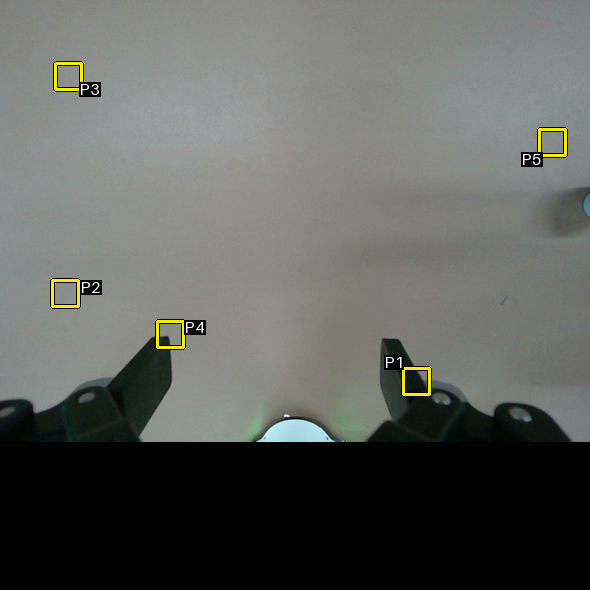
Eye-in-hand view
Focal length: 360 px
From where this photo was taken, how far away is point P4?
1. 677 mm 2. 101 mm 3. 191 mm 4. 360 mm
1
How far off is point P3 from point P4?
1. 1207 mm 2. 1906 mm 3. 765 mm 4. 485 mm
4
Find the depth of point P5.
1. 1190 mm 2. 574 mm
2
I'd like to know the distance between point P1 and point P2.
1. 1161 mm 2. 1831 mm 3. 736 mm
3
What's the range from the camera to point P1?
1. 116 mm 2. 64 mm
1
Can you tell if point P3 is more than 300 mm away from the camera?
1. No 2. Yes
2
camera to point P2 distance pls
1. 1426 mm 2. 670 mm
2
